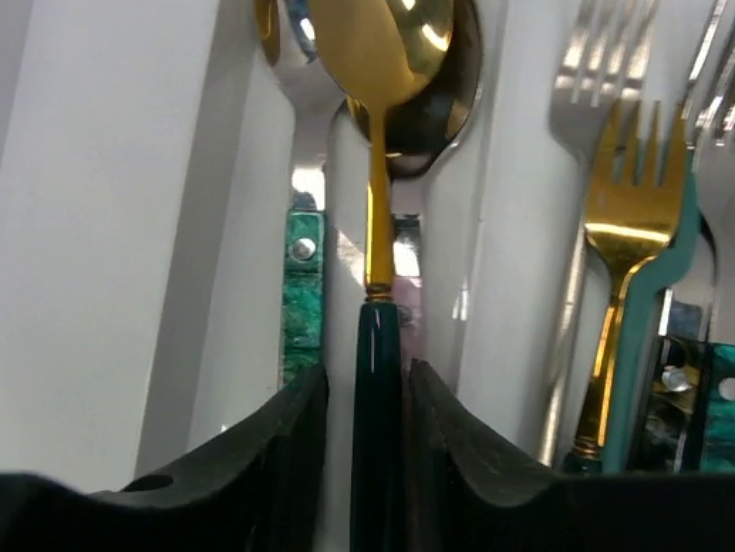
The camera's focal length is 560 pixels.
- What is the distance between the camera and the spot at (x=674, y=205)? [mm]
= 146
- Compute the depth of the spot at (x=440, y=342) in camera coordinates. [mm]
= 163
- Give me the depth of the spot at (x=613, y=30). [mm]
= 167
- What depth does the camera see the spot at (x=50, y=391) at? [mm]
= 175
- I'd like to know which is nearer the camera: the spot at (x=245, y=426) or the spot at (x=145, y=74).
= spot at (x=245, y=426)
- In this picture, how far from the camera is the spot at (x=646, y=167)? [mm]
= 152
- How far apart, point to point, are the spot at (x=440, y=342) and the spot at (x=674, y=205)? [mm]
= 73
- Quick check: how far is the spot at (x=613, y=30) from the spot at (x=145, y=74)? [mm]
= 146
